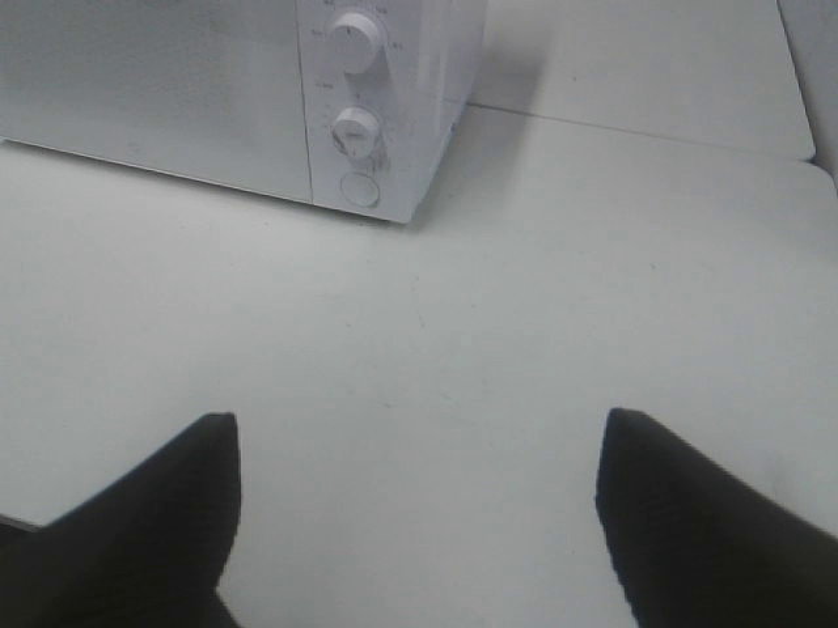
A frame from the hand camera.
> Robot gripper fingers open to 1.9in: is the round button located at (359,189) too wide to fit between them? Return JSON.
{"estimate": false}
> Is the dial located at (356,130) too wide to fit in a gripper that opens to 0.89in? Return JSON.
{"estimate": true}
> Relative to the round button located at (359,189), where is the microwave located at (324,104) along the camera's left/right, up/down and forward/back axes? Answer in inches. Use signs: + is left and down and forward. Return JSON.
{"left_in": 0.9, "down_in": -2.3, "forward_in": -2.1}
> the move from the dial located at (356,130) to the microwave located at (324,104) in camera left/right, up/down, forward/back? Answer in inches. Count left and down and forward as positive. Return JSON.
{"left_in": 1.1, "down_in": -0.9, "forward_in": 0.4}
